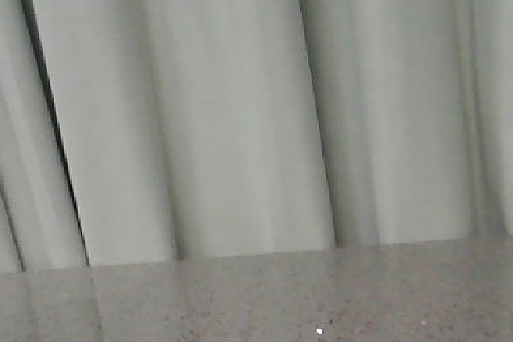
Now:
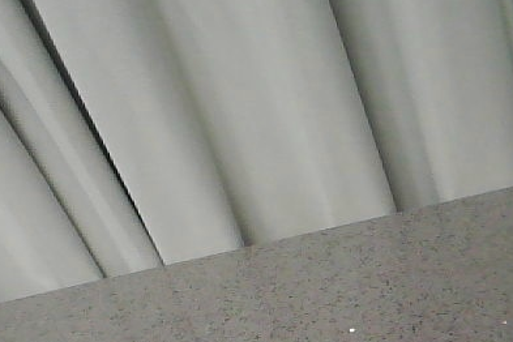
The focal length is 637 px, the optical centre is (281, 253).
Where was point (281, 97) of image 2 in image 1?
[242, 110]
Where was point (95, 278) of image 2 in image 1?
[13, 270]
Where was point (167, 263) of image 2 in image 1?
[93, 264]
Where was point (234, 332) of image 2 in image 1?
[144, 314]
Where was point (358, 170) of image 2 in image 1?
[304, 196]
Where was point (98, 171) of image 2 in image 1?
[46, 152]
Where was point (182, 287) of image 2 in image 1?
[102, 282]
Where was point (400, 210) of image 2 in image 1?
[339, 246]
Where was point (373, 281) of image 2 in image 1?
[300, 289]
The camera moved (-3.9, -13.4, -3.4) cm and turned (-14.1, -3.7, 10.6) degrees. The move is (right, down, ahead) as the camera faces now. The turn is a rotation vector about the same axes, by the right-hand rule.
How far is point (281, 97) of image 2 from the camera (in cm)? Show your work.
Same point in image 1: (242, 110)
Lens distortion: small
With the camera's turn undone = (242, 110) rotated by (14.1, 3.7, -10.6) degrees = (238, -59)
Disparity in y = -59 − 97 = -156 px
Pixels from centre = -59 − 253 = -312 px
Depth = (focal length × move down − pixels from centre × move ahead) / disparity = (637 × (-13.4) − (-312) × (-3.4)) / (-156) = (-8535.8 − 1060.8) / (-156) = -9596.6 / (-156) = 61.5 cm
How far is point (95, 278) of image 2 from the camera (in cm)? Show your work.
Same point in image 1: (13, 270)
Lens distortion: small
With the camera's turn undone = (13, 270) rotated by (14.1, 3.7, -10.6) degrees = (50, 159)
Disparity in y = 159 − 278 = -119 px
Pixels from centre = 159 − 253 = -94 px
Depth = (focal length × move down − pixels from centre × move ahead) / disparity = (637 × (-13.4) − (-94) × (-3.4)) / (-119) = (-8535.8 − 319.6) / (-119) = -8855.4 / (-119) = 74.4 cm
